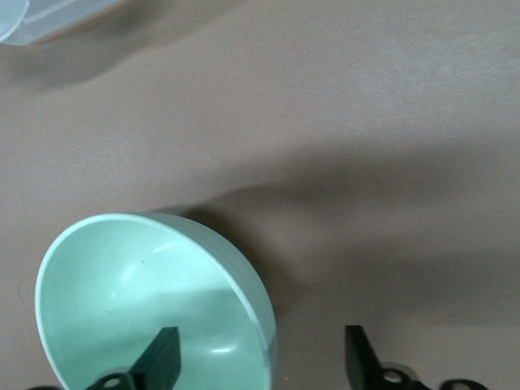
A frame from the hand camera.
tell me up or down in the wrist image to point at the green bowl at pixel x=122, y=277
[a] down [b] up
b
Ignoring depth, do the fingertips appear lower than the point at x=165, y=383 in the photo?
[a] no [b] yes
a
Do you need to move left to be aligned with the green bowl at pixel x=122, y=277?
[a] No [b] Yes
b
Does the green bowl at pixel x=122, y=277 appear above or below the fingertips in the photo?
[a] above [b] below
a
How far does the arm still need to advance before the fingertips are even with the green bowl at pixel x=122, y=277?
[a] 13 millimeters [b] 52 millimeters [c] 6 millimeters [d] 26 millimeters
b
